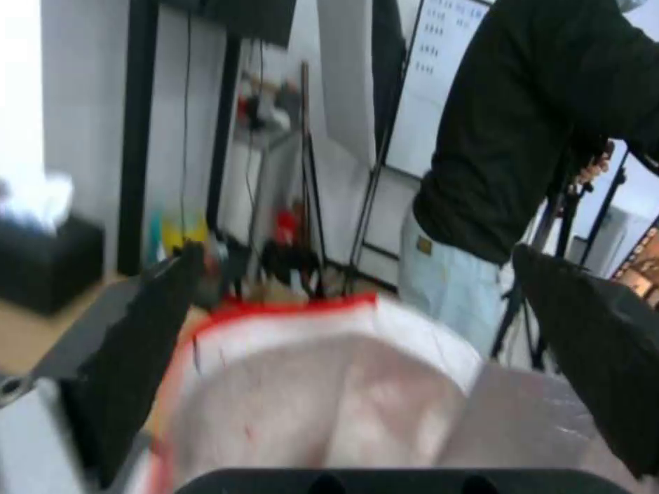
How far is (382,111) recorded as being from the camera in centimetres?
153.6

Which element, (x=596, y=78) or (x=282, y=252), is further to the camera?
(x=282, y=252)

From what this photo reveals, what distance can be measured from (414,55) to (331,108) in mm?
835

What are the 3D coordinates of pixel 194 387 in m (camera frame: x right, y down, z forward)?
(-0.079, 0.062, 0.200)

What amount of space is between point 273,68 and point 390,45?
133.8 centimetres

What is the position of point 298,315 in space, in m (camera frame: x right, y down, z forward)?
(-0.022, 0.038, 0.247)

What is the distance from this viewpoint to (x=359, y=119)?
1515 mm

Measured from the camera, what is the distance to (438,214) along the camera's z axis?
0.963 metres

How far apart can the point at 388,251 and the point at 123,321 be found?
2.908 meters

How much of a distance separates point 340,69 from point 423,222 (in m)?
0.815

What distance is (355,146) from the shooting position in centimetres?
163.6

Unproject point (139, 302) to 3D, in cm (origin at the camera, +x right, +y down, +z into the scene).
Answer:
(-4.5, 1.0, 8.0)

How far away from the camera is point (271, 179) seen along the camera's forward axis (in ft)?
6.775

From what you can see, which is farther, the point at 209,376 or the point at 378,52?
the point at 378,52

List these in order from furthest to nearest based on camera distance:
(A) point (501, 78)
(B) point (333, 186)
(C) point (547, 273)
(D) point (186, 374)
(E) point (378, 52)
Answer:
(B) point (333, 186)
(E) point (378, 52)
(A) point (501, 78)
(D) point (186, 374)
(C) point (547, 273)

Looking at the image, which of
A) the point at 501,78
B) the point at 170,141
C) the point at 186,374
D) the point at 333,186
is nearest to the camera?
the point at 186,374

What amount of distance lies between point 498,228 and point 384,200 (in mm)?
1916

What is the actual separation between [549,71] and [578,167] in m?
0.285

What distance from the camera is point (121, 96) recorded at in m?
0.786

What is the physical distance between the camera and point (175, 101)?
1013mm

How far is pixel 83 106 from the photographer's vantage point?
70.3 cm

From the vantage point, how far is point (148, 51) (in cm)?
71.8

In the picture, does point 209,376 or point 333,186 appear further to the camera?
point 333,186
